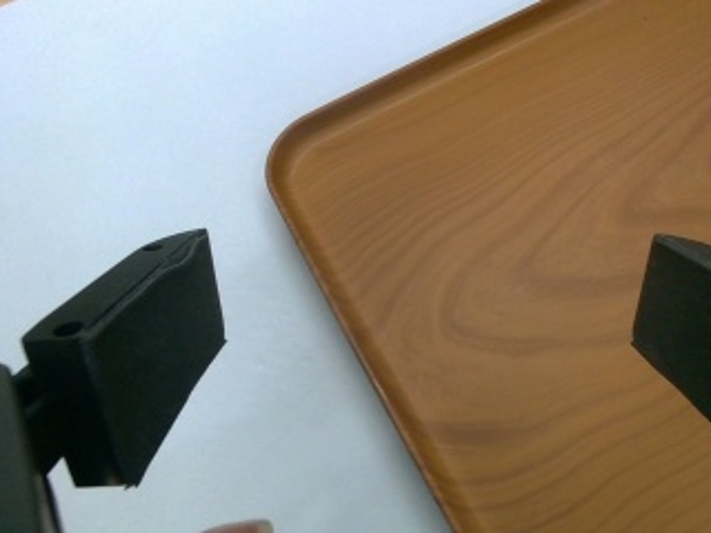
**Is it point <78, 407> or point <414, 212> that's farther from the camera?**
Point <414, 212>

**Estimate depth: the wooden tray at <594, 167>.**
211 mm

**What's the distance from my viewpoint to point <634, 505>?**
154 mm

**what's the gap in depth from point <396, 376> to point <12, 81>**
122 mm

